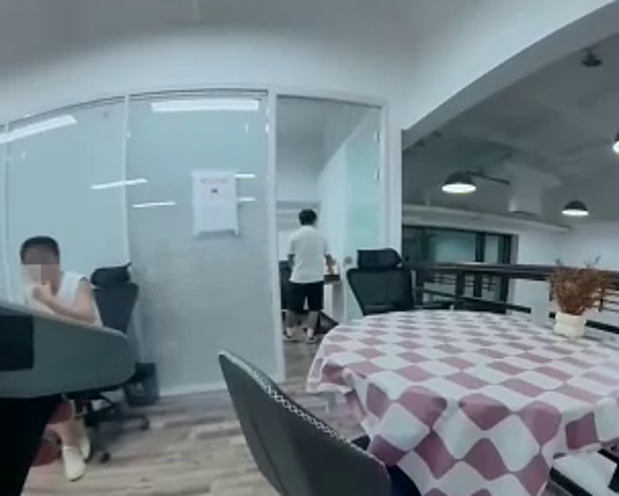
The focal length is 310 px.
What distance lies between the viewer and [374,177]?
2.85m

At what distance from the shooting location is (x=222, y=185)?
246.4cm

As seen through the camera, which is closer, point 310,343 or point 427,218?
point 310,343

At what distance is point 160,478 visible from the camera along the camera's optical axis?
1.21 m

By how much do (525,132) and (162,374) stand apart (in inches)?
230.91

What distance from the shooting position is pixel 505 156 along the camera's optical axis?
508.4 cm

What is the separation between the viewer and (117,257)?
7.487 ft

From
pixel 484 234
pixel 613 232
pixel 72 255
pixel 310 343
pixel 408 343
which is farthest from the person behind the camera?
pixel 484 234

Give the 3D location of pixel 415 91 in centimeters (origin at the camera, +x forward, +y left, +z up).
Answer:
(262.2, -85.1, 139.1)

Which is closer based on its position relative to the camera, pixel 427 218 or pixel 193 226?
pixel 193 226

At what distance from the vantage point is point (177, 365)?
2321 mm

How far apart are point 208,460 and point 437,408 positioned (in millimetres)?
1456

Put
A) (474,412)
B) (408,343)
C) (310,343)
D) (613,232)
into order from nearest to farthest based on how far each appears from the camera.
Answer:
(474,412)
(408,343)
(310,343)
(613,232)

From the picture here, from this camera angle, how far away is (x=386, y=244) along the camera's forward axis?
2655 mm

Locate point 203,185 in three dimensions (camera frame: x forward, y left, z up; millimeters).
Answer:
(2437, 794, 491)

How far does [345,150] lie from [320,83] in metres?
1.16

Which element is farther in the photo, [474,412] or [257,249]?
[257,249]

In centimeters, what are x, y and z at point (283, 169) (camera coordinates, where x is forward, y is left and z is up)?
(511.4, 40.7, 124.5)

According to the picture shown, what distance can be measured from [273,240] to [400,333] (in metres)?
1.71

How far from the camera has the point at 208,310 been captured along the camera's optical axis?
2392mm

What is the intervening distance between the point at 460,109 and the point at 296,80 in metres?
1.29

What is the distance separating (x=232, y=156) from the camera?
2.49 metres

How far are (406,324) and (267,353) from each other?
1.68 metres
